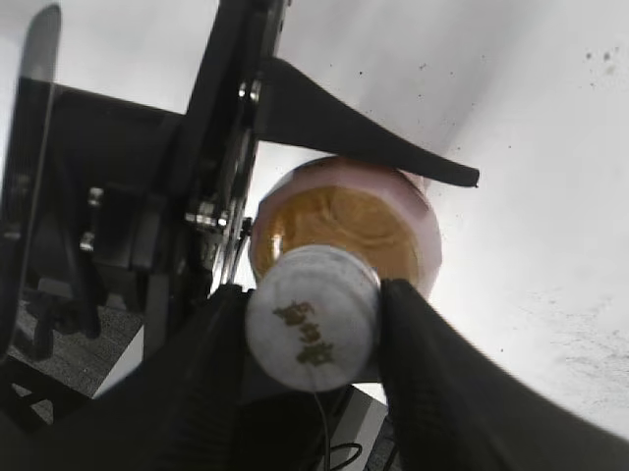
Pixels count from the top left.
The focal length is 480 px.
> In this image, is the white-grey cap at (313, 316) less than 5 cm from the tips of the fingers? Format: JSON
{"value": true}
